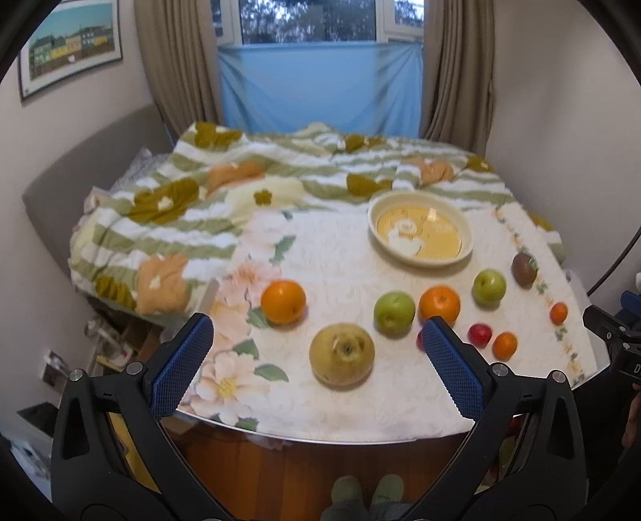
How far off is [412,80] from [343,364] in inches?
65.72

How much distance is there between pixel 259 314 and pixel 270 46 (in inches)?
62.43

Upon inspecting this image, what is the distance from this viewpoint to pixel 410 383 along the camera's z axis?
0.245m

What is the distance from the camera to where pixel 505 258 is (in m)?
0.372

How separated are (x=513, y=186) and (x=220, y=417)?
148.5 centimetres

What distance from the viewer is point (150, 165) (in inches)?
41.71

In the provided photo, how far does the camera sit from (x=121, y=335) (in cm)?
84.1

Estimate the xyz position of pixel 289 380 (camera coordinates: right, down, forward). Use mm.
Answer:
(-35, 160, 259)

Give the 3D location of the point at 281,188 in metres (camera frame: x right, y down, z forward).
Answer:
(-0.132, -0.198, 0.849)

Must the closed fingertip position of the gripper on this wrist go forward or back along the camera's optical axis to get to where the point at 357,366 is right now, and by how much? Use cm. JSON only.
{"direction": "forward", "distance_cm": 9.5}

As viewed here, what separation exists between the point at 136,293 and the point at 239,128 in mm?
1335

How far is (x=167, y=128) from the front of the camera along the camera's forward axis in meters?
1.313

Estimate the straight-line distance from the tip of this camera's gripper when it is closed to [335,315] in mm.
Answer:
204

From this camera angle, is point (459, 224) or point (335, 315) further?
point (459, 224)

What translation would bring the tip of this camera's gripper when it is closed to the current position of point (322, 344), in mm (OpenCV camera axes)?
(3, 67, 108)

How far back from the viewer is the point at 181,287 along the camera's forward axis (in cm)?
61.8

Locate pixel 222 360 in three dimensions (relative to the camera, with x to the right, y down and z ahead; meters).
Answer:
(-0.125, 0.149, 0.277)

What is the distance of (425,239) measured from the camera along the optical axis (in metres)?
0.414

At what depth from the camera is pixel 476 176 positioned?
0.947 meters

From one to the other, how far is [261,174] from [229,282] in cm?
70.2

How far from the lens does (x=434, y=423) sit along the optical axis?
0.657 ft

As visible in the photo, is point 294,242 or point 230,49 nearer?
point 294,242

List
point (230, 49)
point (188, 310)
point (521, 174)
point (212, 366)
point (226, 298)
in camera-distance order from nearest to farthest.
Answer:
point (212, 366)
point (226, 298)
point (188, 310)
point (521, 174)
point (230, 49)

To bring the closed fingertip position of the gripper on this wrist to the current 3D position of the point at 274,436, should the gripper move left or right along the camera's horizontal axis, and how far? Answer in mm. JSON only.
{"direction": "left", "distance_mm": 47}

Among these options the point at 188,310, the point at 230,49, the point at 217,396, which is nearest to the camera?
the point at 217,396

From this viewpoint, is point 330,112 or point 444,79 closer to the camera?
point 444,79

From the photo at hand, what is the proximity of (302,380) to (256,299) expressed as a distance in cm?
13.8
